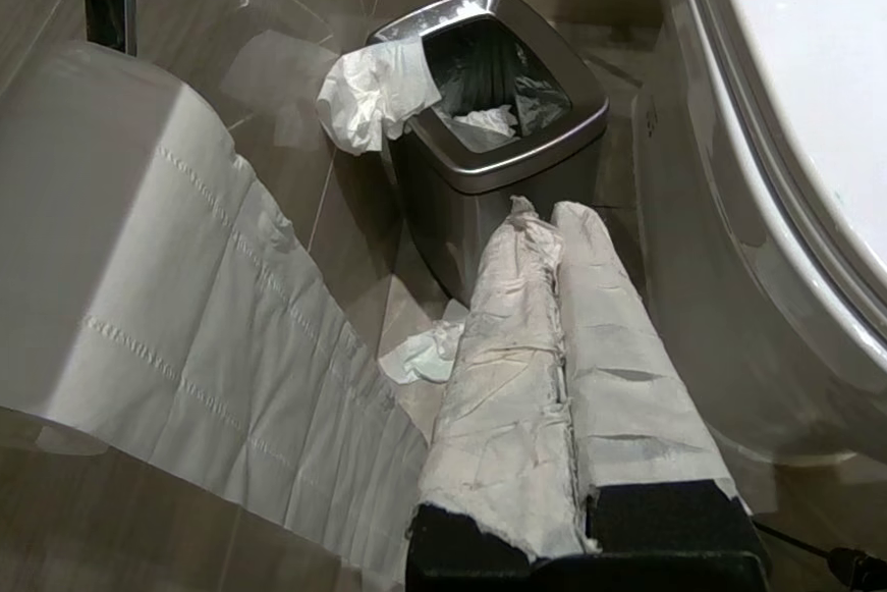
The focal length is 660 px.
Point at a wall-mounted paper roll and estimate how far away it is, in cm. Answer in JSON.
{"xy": [108, 307], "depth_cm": 16.3}
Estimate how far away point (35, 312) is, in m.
0.152
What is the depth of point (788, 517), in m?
0.730
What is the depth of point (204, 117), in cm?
19.7
